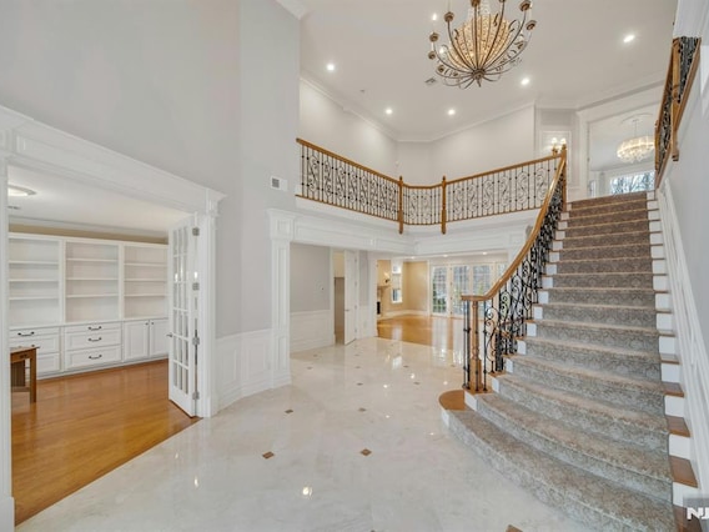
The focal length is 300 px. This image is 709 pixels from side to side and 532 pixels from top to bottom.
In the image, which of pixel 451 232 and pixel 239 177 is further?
pixel 451 232

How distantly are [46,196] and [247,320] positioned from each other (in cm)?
266

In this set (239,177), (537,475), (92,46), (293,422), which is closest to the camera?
(537,475)

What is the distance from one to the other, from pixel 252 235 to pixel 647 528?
4677mm

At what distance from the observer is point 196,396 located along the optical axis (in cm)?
380

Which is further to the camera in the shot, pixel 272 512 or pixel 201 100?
pixel 201 100

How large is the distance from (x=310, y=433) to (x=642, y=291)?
3899mm

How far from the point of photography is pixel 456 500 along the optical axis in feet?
7.41

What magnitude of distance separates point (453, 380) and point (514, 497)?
2711mm

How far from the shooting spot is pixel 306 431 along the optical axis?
3.38 m

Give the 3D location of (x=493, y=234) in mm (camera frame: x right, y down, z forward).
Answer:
(3027, -686, 6427)

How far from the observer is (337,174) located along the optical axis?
619cm

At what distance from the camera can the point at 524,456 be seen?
2388mm

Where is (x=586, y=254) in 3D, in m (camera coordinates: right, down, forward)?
(3.29, -0.17, 4.17)

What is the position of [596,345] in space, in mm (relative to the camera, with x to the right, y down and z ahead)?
(2420, 793, 2936)

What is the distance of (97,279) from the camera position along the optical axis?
5.81 m

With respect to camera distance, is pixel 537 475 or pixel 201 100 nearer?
pixel 537 475

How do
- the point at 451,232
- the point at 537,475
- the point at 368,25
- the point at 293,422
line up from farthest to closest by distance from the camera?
the point at 451,232 > the point at 368,25 > the point at 293,422 > the point at 537,475

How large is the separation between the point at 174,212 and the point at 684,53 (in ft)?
18.3

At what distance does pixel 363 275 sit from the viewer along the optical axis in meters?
8.53

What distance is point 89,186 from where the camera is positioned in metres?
2.82

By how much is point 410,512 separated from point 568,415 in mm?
1540

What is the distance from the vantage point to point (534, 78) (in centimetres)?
694
